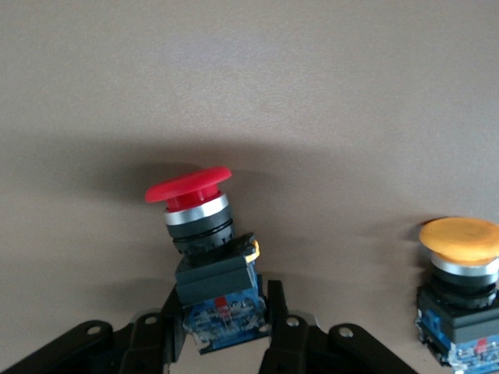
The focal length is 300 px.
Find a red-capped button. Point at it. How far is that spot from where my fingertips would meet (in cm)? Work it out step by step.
Where the fingertips would meet: pixel (231, 298), depth ≈ 16.4 cm
Red-capped button: pixel (191, 190), depth ≈ 12.7 cm
Forward = object depth - fingertip depth = 12.7 - 16.4 = -3.7 cm
Right of the fingertips ≈ -1.5 cm
Down from the fingertips ≈ -5.9 cm
Distance = √(forward² + right² + down²) = √((-3.7)² + (-1.5)² + (-5.9)²) = 7.1 cm
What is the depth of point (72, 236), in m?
0.151
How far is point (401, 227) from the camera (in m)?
0.166
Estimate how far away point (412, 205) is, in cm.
16.4
